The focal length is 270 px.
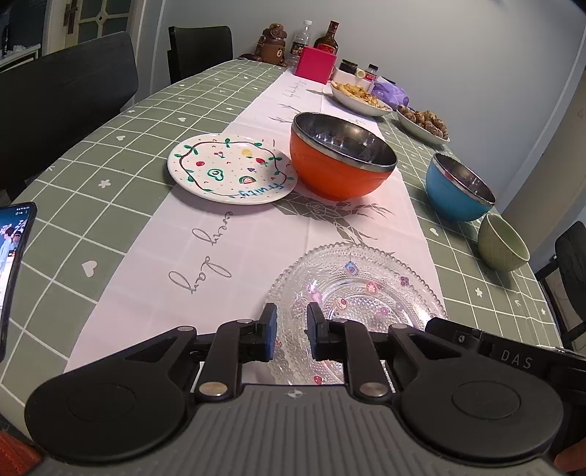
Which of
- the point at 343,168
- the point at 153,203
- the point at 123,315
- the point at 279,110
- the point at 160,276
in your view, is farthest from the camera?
the point at 279,110

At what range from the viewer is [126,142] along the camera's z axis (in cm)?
28.8

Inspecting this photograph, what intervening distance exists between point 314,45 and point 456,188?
927mm

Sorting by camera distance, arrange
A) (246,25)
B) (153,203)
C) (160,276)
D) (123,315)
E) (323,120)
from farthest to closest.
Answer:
(246,25)
(323,120)
(153,203)
(160,276)
(123,315)

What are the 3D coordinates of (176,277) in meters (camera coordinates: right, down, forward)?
(-0.087, 0.025, 0.189)

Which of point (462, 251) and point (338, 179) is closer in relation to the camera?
point (338, 179)

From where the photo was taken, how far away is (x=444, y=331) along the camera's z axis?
0.17 m

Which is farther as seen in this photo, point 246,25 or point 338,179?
point 246,25

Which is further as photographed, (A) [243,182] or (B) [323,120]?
(B) [323,120]

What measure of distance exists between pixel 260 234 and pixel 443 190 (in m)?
0.28

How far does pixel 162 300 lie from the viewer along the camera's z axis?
0.17m

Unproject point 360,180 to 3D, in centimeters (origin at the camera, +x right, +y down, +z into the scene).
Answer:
(6.9, -6.6, 27.0)

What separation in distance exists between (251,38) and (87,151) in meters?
1.01

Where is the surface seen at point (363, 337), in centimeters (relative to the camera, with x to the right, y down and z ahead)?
(2.4, 3.2, 8.9)

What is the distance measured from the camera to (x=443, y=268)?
0.29 metres

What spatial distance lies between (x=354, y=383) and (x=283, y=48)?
1151mm

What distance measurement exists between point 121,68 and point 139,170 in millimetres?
371

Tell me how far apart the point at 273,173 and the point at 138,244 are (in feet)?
0.58

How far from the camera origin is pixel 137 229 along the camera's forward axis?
206 mm

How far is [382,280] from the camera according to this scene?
21.3cm

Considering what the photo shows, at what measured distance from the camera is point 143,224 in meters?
0.21

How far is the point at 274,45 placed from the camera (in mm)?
838

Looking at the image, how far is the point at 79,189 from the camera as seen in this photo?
214mm
